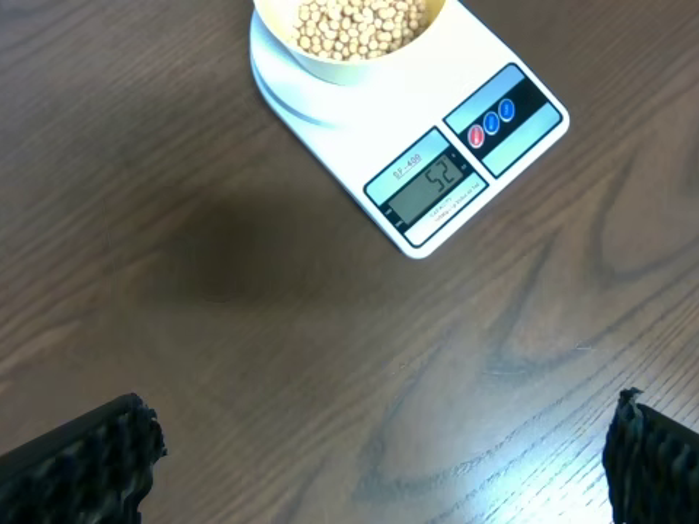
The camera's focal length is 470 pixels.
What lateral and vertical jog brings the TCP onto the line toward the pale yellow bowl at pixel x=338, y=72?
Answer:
Left 3 centimeters / up 5 centimeters.
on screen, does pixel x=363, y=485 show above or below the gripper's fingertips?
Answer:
Below.
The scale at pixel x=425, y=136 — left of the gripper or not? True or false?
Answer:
False.
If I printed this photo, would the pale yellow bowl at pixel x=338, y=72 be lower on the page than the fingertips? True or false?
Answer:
False.
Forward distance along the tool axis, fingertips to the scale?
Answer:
26 centimeters.
